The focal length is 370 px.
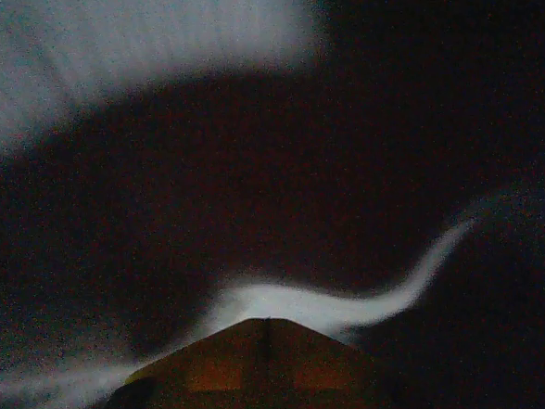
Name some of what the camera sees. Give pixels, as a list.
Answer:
- pale hem (340,304)

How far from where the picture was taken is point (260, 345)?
7.6cm

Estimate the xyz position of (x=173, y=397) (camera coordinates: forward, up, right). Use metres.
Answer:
(0.059, -0.032, -0.016)

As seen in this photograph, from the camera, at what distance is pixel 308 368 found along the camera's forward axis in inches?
2.75

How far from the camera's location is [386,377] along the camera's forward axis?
0.07m

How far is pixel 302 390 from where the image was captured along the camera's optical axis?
0.202ft

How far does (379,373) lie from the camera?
0.07 metres

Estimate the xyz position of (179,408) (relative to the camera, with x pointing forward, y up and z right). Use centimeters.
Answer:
(5.8, -3.3, -1.5)

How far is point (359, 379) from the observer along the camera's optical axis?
6.4 cm

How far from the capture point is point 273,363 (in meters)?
0.07

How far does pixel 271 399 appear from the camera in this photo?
0.196ft
